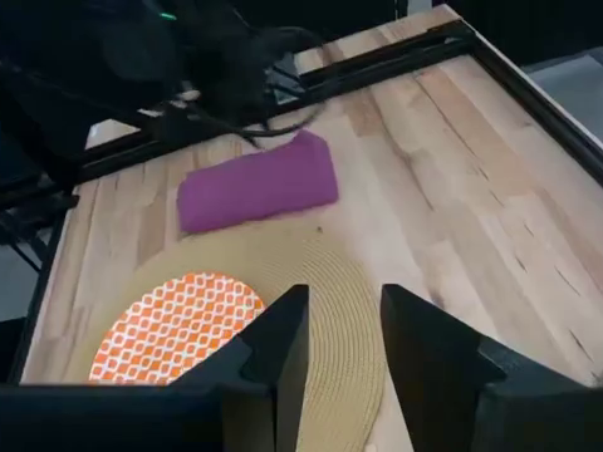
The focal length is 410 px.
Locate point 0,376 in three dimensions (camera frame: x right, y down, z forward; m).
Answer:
(-0.391, 0.195, 0.524)

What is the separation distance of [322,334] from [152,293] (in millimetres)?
220

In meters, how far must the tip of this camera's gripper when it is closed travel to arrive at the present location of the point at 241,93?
0.345

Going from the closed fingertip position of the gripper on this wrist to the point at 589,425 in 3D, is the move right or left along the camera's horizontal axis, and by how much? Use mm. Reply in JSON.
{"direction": "right", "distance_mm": 17}

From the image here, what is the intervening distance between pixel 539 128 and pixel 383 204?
0.234 m

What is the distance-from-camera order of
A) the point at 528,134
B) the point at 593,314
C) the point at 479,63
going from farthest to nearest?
1. the point at 479,63
2. the point at 528,134
3. the point at 593,314

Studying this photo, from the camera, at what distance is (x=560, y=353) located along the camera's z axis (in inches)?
14.24

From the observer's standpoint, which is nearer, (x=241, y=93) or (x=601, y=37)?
(x=241, y=93)

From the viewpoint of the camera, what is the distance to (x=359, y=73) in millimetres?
694

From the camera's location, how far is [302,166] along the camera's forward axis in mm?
583

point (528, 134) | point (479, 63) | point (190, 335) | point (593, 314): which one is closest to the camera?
point (593, 314)

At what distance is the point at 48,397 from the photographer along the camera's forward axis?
0.034 meters

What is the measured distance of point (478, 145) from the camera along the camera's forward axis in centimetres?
54.5

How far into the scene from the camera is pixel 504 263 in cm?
43.0

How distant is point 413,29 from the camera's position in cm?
76.7

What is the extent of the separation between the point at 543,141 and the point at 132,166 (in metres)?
0.643

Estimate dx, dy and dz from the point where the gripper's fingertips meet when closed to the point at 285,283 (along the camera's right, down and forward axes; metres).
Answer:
(-0.030, 0.048, 0.371)

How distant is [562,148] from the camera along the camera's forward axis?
1.660ft

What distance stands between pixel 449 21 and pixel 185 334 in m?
0.684

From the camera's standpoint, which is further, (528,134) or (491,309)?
(528,134)

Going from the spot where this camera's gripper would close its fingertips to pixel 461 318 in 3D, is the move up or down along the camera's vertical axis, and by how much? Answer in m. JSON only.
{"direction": "down", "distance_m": 0.073}

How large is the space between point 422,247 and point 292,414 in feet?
1.370

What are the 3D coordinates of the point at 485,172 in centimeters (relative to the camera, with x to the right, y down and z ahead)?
(23.3, -6.7, 51.3)

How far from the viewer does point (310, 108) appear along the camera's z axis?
0.692 metres

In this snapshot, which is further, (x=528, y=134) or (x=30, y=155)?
(x=30, y=155)

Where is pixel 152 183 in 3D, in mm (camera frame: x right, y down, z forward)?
(-245, -69, 671)

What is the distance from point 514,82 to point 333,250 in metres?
0.377
